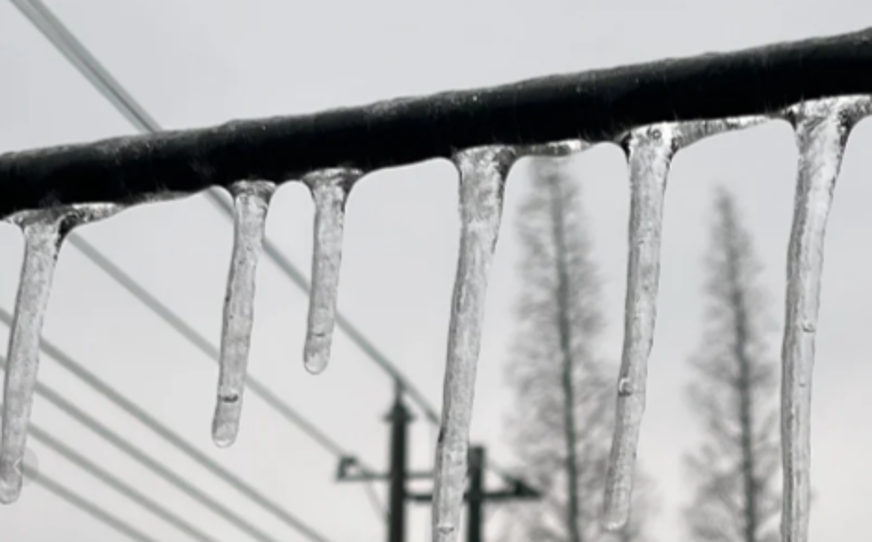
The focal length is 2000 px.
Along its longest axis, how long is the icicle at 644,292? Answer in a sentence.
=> It measures roughly 13.0 centimeters.
